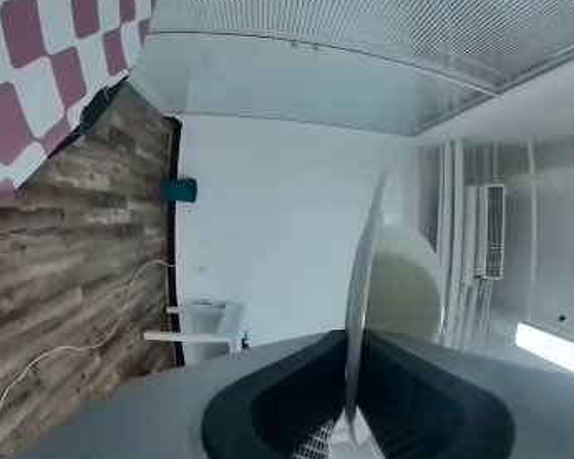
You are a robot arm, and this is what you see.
Question: is the point at (312, 257) closer than 1 meter to the camera
Return a boolean.
Answer: false

Question: is the point at (359, 219) closer than 1.2 meters to the camera
Return a boolean.
Answer: false

Question: is the point at (194, 300) closer than 2 meters to the camera
Return a boolean.
Answer: false

Question: is the point at (549, 332) closer than 0.49 meters to the camera
Return a boolean.
Answer: false

